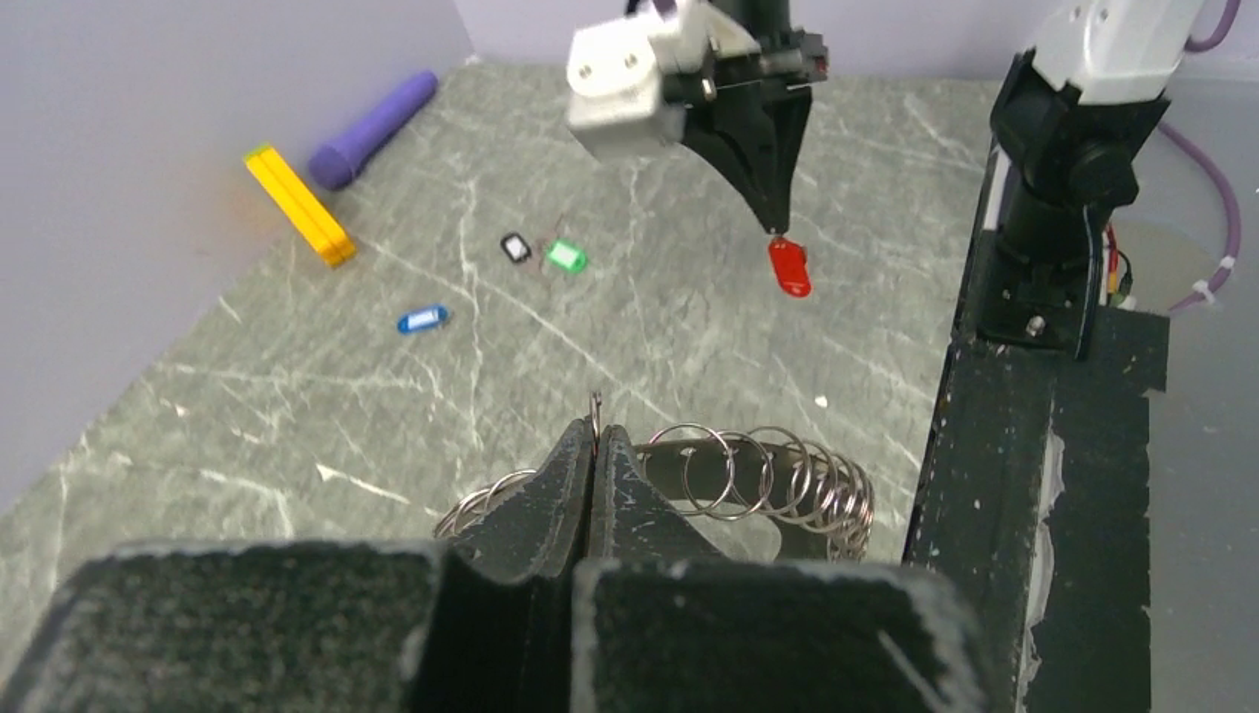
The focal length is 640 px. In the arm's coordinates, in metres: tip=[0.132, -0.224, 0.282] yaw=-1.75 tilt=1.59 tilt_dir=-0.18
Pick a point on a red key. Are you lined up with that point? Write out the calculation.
Red key: pixel (789, 259)
Going straight down, the gripper lands at: (715, 705)
Gap right in the picture ≈ 0.073 m
Gap up in the picture ≈ 0.219 m
Picture right, in the arm's axes = (cos(yaw), sin(yaw)) = (cos(-1.75), sin(-1.75)) = (-0.178, -0.984)
Picture up, in the arm's axes = (-sin(yaw), cos(yaw)) = (0.984, -0.178)
Move = gap right * picture right + gap up * picture up = 0.073 * (-0.178, -0.984) + 0.219 * (0.984, -0.178) = (0.203, -0.111) m
Target = tip + move = (0.132, -0.224) + (0.203, -0.111) = (0.335, -0.335) m
Distance to move = sqrt(0.203^2 + (-0.111)^2) = 0.231 m
Lined up (within 0.02 m)? 0.231 >= 0.02, so no
